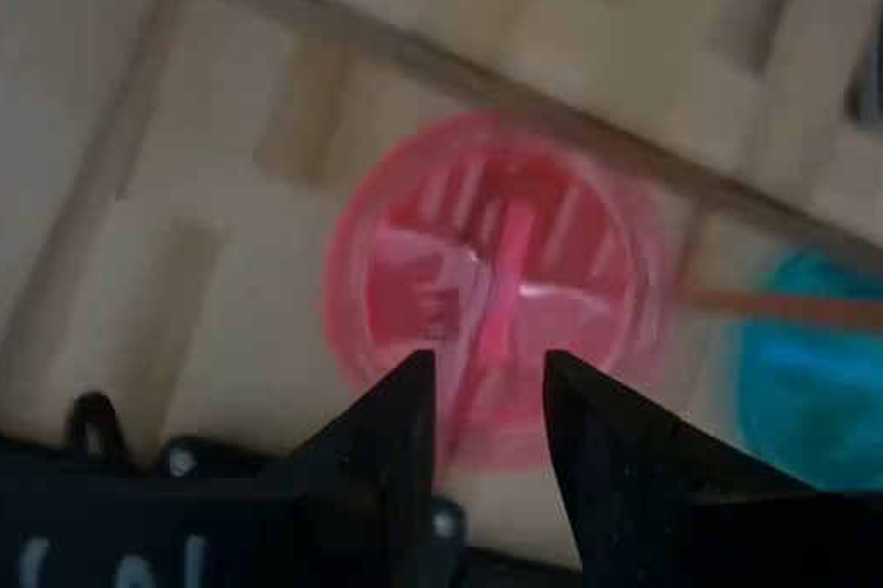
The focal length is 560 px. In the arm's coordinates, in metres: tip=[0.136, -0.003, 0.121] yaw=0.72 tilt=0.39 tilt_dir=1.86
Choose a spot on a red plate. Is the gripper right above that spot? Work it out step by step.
Red plate: pixel (487, 305)
Spot straight below the gripper: (420, 330)
Gap right in the picture ≈ 0.030 m
Gap up in the picture ≈ 0.011 m
Picture right, in the arm's axes = (cos(yaw), sin(yaw)) = (cos(0.72), sin(0.72)) = (0.752, 0.659)
Picture up, in the arm's axes = (-sin(yaw), cos(yaw)) = (-0.659, 0.752)
Move = gap right × picture right + gap up × picture up = 0.030 × (0.752, 0.659) + 0.011 × (-0.659, 0.752) = (0.015, 0.028) m
New position = tip + move = (0.136, -0.003) + (0.015, 0.028) = (0.151, 0.025) m
Distance to move = √(0.015² + 0.028²) = 0.032 m
Lined up (within 0.02 m)? 0.032 ≥ 0.02, so no
